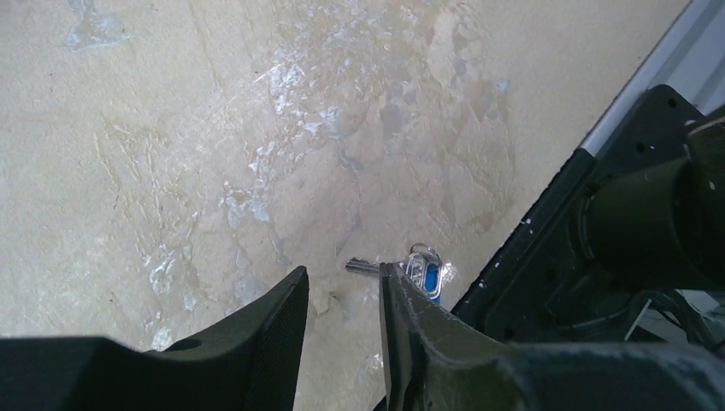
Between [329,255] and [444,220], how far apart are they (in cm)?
6.8

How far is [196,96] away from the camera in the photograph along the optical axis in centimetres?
20.0

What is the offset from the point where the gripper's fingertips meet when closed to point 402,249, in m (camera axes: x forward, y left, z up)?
(0.056, -0.027, 0.002)

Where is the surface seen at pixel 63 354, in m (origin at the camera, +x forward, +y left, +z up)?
(0.033, 0.028, -0.013)

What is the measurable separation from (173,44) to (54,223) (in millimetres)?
112

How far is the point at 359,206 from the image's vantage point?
20.4 centimetres

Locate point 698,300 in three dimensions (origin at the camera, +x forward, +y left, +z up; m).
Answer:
(0.211, -0.191, -0.053)

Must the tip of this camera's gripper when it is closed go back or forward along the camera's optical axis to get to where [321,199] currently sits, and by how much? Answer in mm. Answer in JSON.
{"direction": "forward", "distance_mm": 54}

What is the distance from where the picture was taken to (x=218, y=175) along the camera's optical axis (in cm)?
19.6

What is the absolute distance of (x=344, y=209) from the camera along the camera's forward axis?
0.203 metres

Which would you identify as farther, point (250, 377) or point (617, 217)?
point (617, 217)

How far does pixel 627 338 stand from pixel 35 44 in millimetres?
361

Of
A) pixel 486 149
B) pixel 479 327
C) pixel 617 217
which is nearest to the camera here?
pixel 617 217

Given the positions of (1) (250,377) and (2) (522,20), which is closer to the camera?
(1) (250,377)

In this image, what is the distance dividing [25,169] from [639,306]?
0.335m

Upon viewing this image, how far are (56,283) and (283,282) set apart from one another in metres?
0.136

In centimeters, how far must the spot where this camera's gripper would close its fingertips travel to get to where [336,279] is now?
5.1

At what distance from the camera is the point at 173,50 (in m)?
0.202

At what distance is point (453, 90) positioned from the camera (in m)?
0.223

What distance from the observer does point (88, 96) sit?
0.630ft

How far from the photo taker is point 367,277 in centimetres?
19.9

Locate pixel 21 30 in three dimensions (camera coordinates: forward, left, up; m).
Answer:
(0.192, 0.183, 0.094)

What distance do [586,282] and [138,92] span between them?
0.264 m

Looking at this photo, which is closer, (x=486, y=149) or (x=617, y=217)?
(x=617, y=217)

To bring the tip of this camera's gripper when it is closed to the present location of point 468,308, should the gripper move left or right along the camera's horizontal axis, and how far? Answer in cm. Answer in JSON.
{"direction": "right", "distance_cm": 6.3}

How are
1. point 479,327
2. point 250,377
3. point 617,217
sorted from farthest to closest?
point 479,327, point 617,217, point 250,377

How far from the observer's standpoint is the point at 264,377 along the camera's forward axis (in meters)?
0.087
